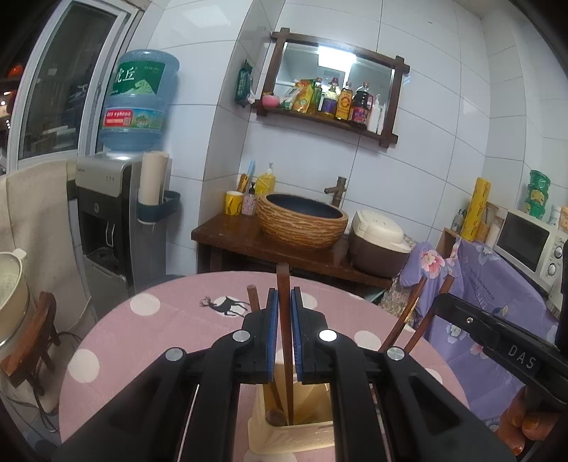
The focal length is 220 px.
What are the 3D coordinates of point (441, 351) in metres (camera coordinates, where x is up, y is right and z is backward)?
(-0.491, 0.680, -0.667)

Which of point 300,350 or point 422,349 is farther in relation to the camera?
point 422,349

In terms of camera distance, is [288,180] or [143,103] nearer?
[143,103]

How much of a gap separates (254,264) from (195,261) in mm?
280

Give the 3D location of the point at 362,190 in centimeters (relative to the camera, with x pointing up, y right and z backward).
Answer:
(25.7, 42.1, -110.4)

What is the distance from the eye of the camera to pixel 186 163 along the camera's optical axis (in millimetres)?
759

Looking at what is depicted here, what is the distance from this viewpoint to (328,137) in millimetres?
1030

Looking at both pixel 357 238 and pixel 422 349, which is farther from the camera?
pixel 357 238

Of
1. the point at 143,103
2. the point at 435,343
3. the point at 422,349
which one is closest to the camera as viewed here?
the point at 422,349

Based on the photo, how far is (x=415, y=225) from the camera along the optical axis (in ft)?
3.695

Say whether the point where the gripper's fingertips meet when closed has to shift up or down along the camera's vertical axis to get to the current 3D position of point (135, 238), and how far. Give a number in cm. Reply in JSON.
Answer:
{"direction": "up", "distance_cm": 3.4}

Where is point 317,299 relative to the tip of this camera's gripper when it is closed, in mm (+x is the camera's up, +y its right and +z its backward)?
(-127, 88, -426)

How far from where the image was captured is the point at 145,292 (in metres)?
0.413

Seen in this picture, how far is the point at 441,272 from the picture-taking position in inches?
27.34

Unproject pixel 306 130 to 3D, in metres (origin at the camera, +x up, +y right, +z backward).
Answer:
(0.562, 0.113, -1.032)

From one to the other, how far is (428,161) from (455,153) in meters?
0.229

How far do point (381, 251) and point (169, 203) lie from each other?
2.462 feet

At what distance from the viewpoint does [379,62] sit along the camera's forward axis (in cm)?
81.0

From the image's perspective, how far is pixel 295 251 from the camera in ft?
2.664

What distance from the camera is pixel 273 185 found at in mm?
1126

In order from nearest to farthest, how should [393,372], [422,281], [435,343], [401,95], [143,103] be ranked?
[393,372] < [422,281] < [143,103] < [435,343] < [401,95]

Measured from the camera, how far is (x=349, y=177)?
1089 millimetres

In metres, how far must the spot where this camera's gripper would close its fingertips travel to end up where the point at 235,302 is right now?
0.380

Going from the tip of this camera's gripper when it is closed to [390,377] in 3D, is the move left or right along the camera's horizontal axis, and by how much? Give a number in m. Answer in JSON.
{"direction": "right", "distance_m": 0.035}

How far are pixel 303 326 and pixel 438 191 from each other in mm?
1347

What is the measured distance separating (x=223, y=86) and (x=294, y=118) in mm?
468

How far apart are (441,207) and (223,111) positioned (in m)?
1.273
